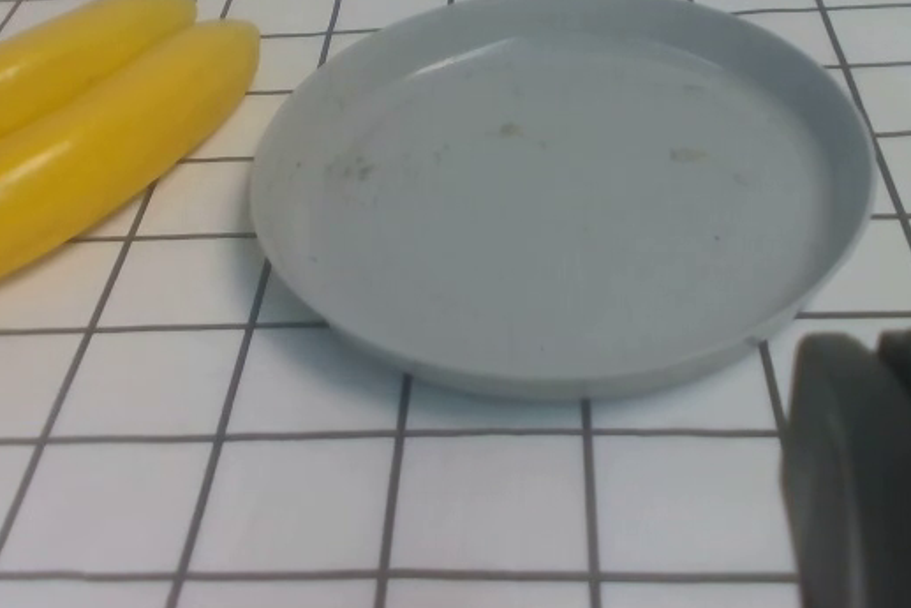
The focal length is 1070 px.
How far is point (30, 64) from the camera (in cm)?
37.6
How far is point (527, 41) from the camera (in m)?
0.41
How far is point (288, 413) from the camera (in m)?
0.29
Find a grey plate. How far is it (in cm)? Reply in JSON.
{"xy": [559, 196], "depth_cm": 34.9}
